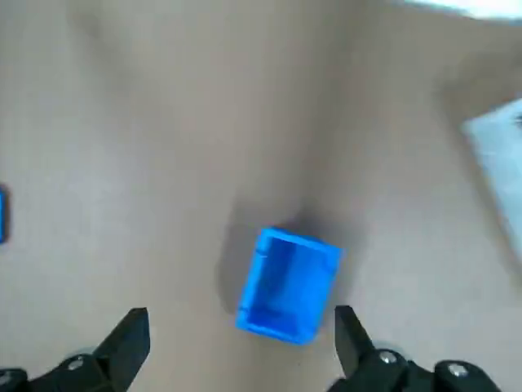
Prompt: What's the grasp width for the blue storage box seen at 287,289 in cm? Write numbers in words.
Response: twelve centimetres

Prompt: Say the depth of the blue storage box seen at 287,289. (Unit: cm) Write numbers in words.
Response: fifty-three centimetres

